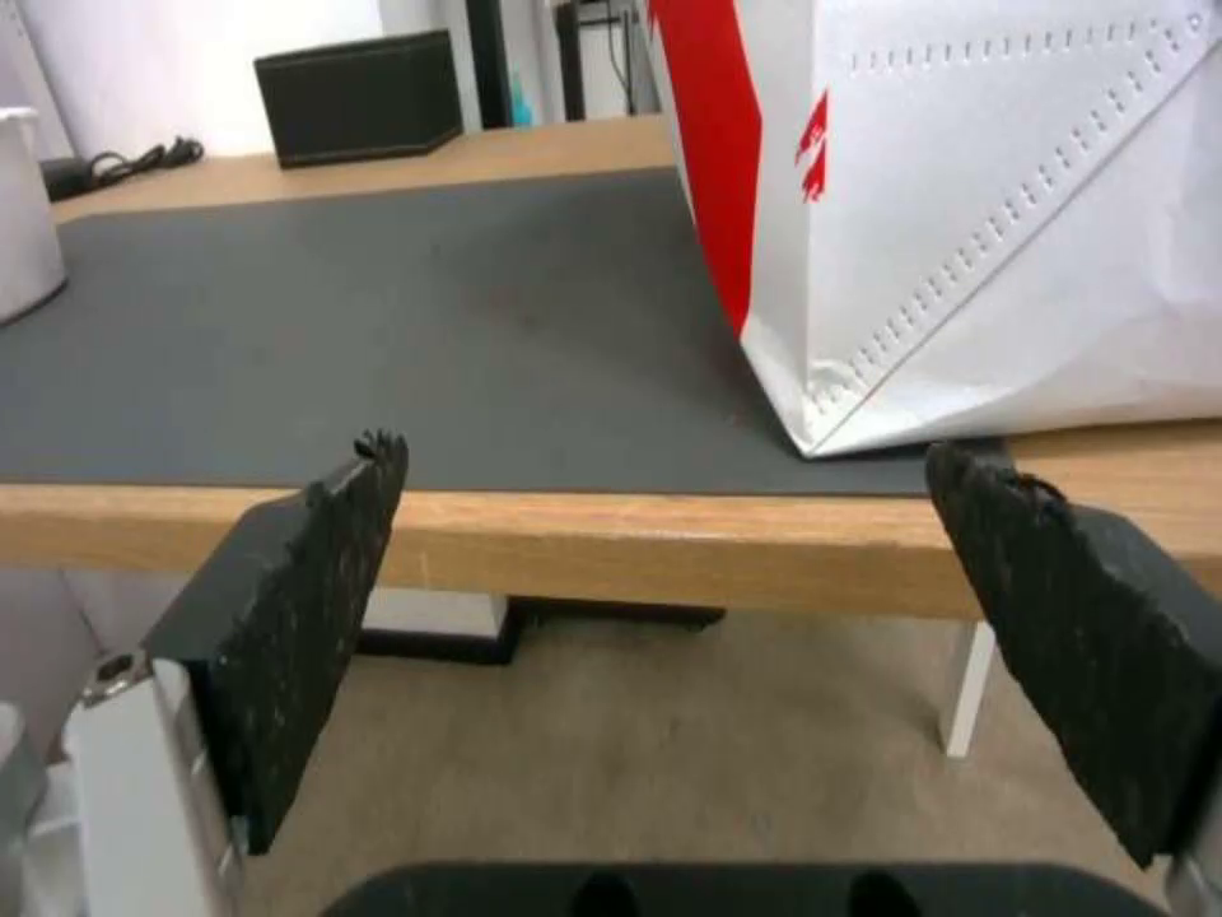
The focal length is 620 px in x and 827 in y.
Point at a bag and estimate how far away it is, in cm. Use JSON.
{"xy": [956, 201], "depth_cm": 19.4}
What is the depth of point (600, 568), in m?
0.223
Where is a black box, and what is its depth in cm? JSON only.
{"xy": [363, 99], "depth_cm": 72.0}
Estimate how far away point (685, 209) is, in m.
0.465
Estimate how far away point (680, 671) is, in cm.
118.8
